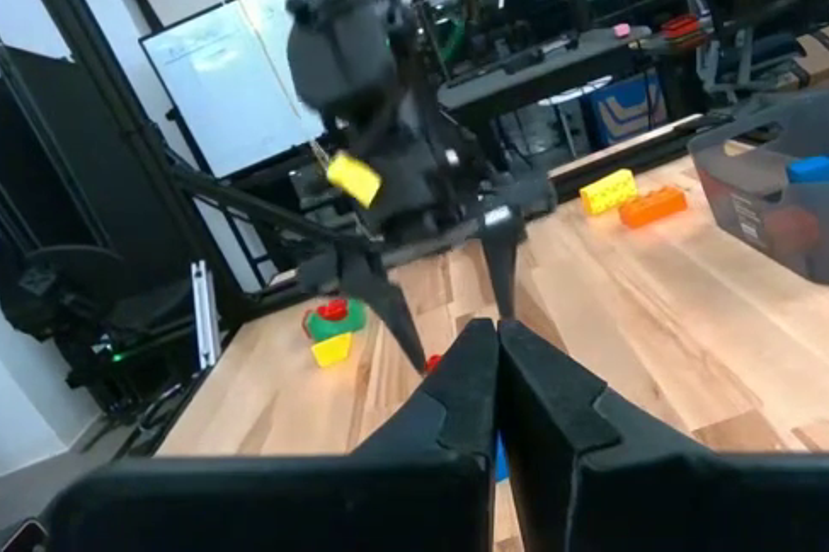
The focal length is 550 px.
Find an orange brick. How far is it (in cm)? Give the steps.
Location: (654, 205)
Opposite edges: (621, 218), (683, 194)
Size in pixels = sqrt((683 - 621)^2 + (218 - 194)^2) = 66 px
Physical size ≈ 7.1 cm
Depth = focal length * physical size / size in pixels = 550 * 7.1 / 66 = 59.2 cm
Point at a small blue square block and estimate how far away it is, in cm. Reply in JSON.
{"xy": [814, 169], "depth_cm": 51.3}
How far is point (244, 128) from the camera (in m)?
3.79
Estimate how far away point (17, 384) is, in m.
2.79
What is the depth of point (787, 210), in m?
0.39
